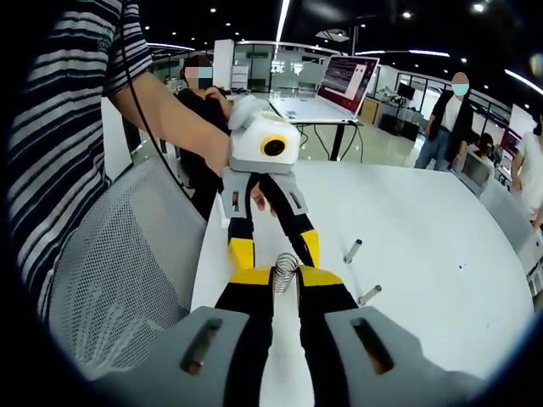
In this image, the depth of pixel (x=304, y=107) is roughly 65.9 cm.
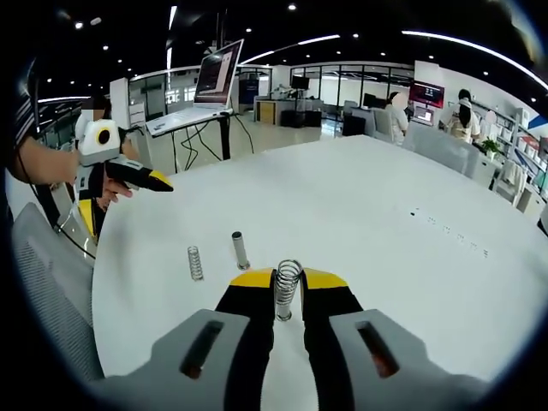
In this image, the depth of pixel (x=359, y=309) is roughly 6.1 cm.
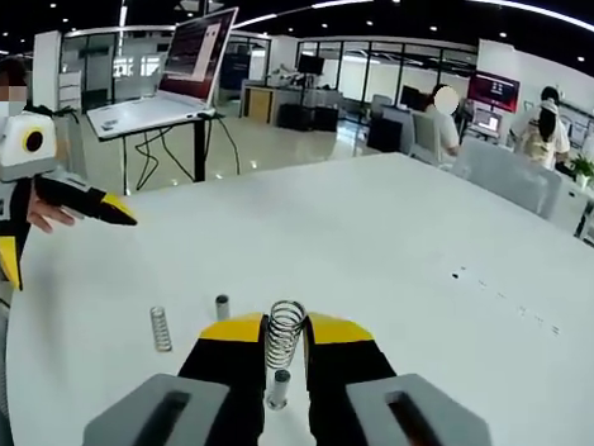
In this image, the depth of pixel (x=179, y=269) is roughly 33.7 cm.
